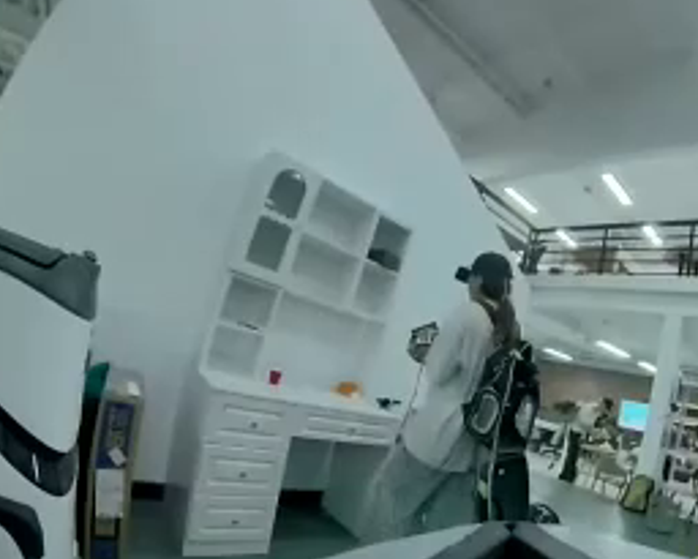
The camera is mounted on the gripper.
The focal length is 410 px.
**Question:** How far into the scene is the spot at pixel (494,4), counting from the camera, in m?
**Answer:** 5.06 m

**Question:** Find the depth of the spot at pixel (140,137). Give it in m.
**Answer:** 2.03 m

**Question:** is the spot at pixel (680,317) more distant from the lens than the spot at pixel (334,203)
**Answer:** Yes

